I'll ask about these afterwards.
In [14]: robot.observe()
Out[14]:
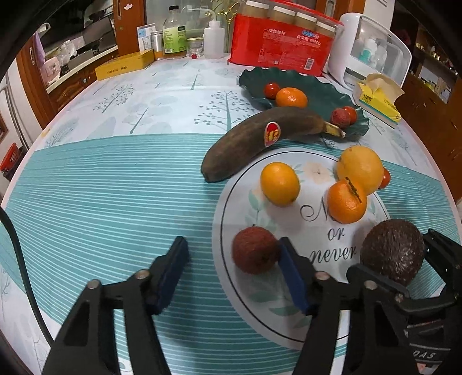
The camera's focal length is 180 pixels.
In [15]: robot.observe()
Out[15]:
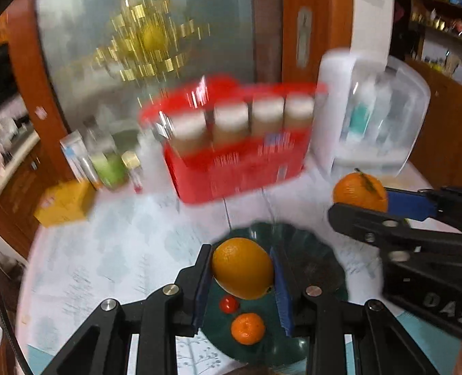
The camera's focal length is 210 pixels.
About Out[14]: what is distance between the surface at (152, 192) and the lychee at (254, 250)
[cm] Around 10.2 centimeters.
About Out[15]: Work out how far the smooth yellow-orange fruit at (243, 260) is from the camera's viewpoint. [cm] Around 9.9 centimeters.
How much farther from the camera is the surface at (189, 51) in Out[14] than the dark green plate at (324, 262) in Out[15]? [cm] 15.4 centimeters.
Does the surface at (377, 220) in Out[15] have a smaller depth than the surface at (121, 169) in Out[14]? Yes.
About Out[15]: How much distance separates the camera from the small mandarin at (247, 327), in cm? Around 22.4 centimeters.
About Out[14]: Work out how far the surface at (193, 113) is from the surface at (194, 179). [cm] Around 11.7 centimeters.
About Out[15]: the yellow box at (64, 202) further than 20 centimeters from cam Yes.
